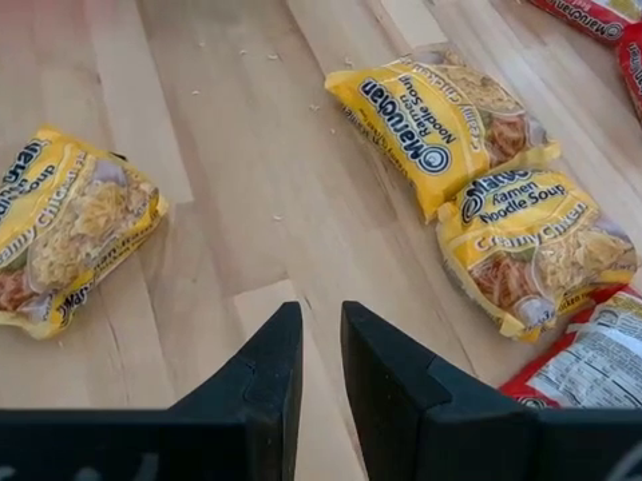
If a person nudged the red-and-white packet at x=622, y=362 into line with the gripper, toward which side of the image would they nudge it? Left
Seen from the wrist camera, is moving the red-and-white packet at x=622, y=362 toward the yellow noodle packet at x=39, y=239 a move to the right or to the left? Left
Considering only the image's vertical axis, to reach the yellow noodle packet at x=39, y=239, which way does the red-and-white packet at x=622, y=362 need to move? Up
